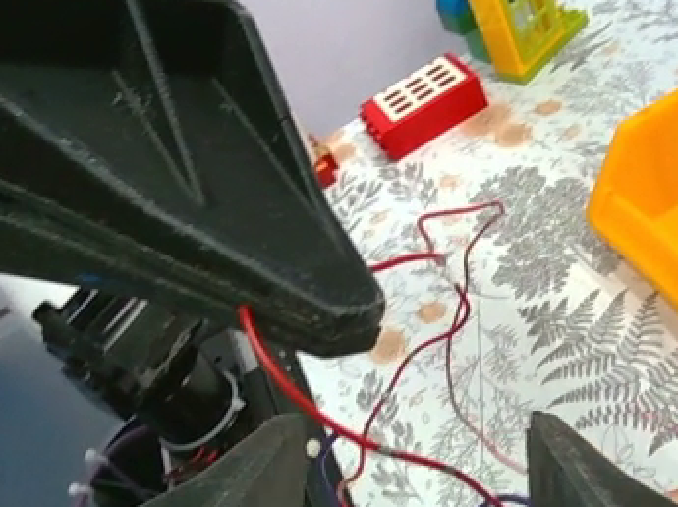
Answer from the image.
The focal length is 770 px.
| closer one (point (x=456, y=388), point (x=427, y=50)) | point (x=456, y=388) |
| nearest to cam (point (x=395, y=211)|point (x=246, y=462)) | point (x=246, y=462) |
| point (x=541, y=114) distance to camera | 25in |
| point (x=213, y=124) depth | 6in |
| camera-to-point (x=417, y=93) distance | 27in |
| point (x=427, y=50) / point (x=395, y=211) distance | 10in |
